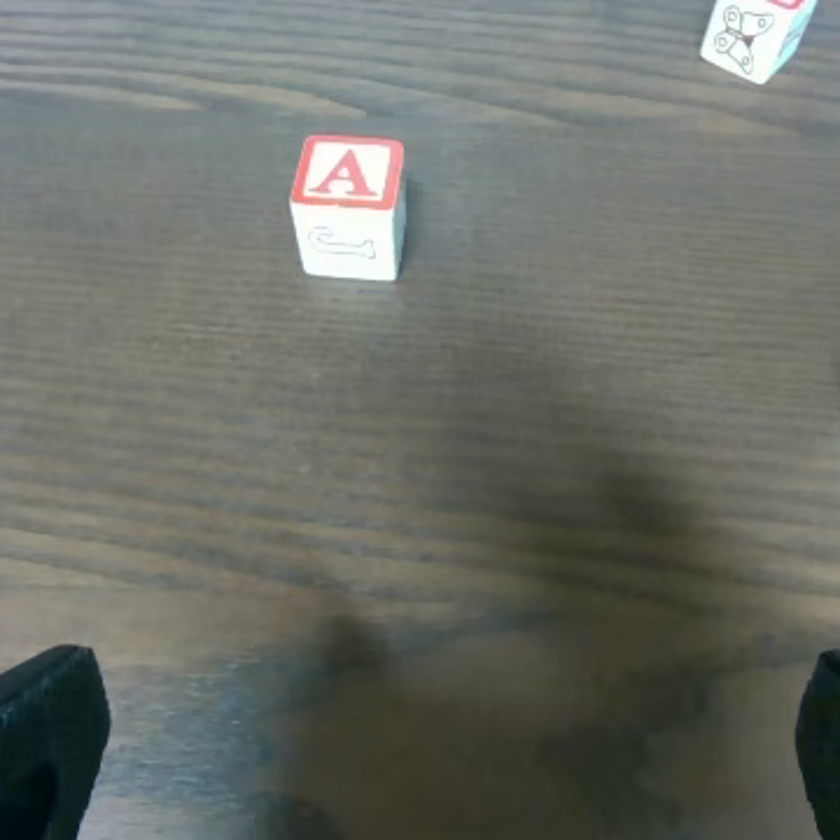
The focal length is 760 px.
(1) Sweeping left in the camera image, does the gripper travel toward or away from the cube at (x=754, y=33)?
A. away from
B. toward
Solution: A
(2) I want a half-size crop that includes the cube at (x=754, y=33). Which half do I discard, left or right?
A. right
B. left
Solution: B
